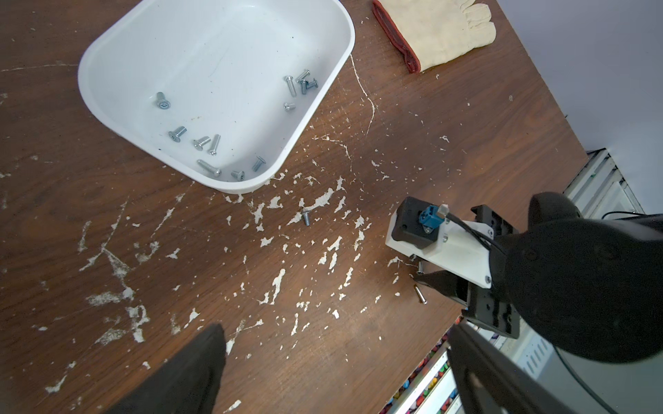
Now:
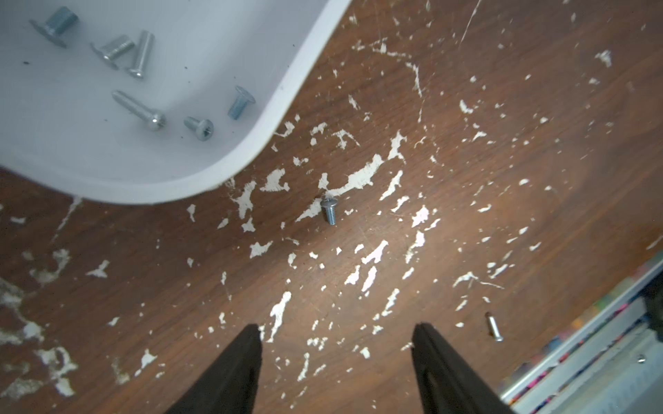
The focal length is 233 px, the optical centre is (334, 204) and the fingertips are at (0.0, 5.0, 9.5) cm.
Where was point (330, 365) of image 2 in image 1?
[313, 323]
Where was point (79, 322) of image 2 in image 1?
[156, 287]
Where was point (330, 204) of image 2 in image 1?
[306, 213]
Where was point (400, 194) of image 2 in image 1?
[345, 209]
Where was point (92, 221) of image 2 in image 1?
[174, 225]
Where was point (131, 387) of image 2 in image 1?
[180, 337]
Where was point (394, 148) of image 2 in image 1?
[339, 184]
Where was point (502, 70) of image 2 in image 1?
[391, 145]
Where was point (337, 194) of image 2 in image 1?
[309, 209]
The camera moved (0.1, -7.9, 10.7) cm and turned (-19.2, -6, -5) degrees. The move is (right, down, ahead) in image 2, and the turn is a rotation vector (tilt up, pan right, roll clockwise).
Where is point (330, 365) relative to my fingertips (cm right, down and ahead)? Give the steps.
In image 1: (313, 323)
Lens distortion: small
Without the rotation = (313, 323) rotated by (19.2, 6, 5) degrees = (333, 235)
Disparity in y = 235 - 365 = -130 px
Pixels from centre = 235 - 204 = 31 px
Depth = (focal length × move down - pixels from centre × move ahead) / disparity = (233 × (-7.9) - 31 × 10.7) / (-130) = (-1840.7 - 331.7) / (-130) = -2172.4 / (-130) = 16.7 cm
Right of the camera ≈ -0.3 cm
Down from the camera ≈ 10.9 cm
Offset = (right, down, depth) - fingertips = (-0.3, 10.9, 16.7) - (0.0, 5.0, 9.5) = (-0.3, 5.9, 7.2) cm
Between the fingers? no
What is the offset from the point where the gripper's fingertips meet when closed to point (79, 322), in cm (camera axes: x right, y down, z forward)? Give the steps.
In image 1: (156, 287)
Lens distortion: small
Without the rotation = (156, 287) rotated by (19.2, 6, 5) degrees = (196, 190)
Disparity in y = 190 - 322 = -132 px
Pixels from centre = 190 - 204 = -14 px
Depth = (focal length × move down - pixels from centre × move ahead) / disparity = (233 × (-7.9) - (-14) × 10.7) / (-132) = (-1840.7 - (-149.8)) / (-132) = -1690.9 / (-132) = 12.8 cm
Right of the camera ≈ -14.1 cm
Down from the camera ≈ 6.1 cm
Offset = (right, down, depth) - fingertips = (-14.1, 6.1, 12.8) - (0.0, 5.0, 9.5) = (-14.1, 1.1, 3.3) cm
Between the fingers? no
